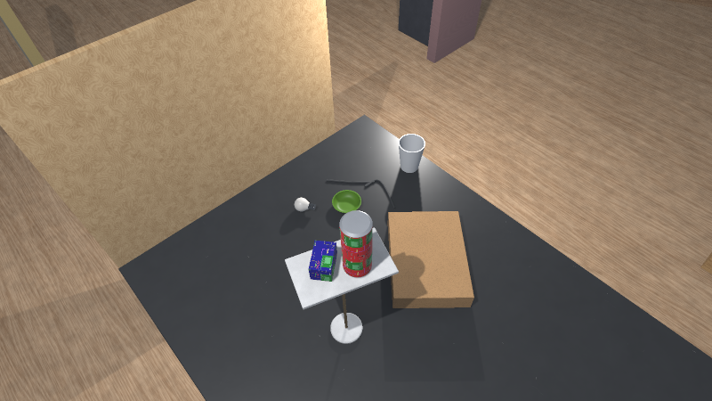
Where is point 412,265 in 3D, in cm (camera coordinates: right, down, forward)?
(13.6, 15.5, 109.1)

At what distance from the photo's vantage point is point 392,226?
3.815ft

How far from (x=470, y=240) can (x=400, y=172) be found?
296 millimetres

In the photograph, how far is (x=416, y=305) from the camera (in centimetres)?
106.4

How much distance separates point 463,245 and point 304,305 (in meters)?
0.50

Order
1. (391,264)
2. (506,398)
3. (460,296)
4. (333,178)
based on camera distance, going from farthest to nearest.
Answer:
1. (333,178)
2. (460,296)
3. (506,398)
4. (391,264)

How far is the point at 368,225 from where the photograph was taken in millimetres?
718

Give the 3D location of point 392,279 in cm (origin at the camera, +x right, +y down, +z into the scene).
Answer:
(8.7, 18.5, 106.8)

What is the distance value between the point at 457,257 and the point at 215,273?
602mm

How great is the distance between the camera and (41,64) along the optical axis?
95.2cm

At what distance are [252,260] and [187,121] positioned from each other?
43.7 centimetres

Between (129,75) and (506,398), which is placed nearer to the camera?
(506,398)

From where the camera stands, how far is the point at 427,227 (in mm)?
1159

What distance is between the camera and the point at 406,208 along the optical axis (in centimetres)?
126.3

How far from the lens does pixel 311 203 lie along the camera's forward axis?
4.099 ft

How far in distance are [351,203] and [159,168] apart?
555mm

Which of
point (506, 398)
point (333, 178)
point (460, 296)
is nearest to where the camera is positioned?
point (506, 398)

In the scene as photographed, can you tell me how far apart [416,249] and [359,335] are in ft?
0.82

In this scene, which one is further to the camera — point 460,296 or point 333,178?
point 333,178

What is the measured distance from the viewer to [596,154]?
237.9 cm

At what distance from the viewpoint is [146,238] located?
141.1 cm

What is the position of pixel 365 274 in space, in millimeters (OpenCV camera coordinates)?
(17, 132, 807)
